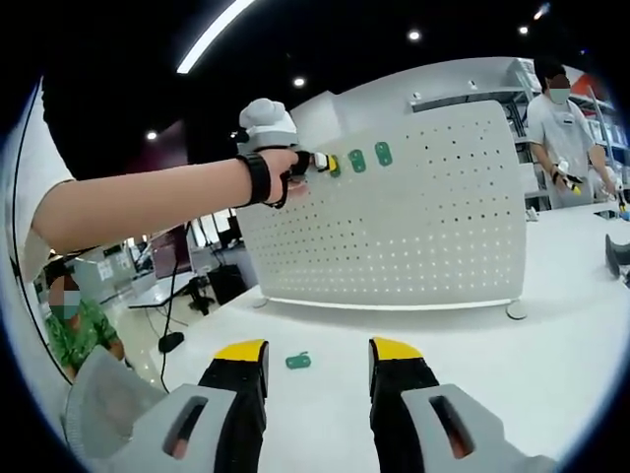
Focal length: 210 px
Input: Tell me: the spot at (x=455, y=177) or the spot at (x=357, y=401), which is nearer the camera?
Output: the spot at (x=357, y=401)
Input: The spot at (x=270, y=308) nearer to the lens than the spot at (x=348, y=344)?
Output: no
Input: So how far away from us is the spot at (x=471, y=114) in this picture? [centimeters]
Output: approximately 22.1 cm
Input: Quick one: the spot at (x=304, y=416) or the spot at (x=349, y=95), which is farther out from the camera?
Output: the spot at (x=349, y=95)
Input: What's the length of the vector from the spot at (x=304, y=416) to the spot at (x=349, y=95)? [centimeters]
Output: approximately 331.8 cm
